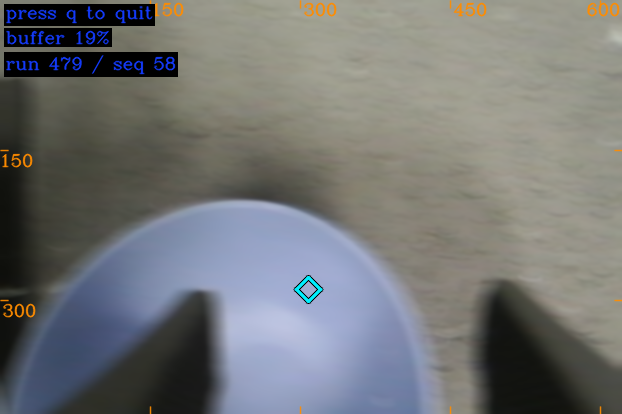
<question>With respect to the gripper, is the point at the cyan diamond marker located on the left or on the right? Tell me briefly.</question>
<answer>Left, as far as I can tell.</answer>
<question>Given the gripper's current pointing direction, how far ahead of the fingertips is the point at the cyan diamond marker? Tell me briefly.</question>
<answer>16.6 cm in the pointing direction.</answer>
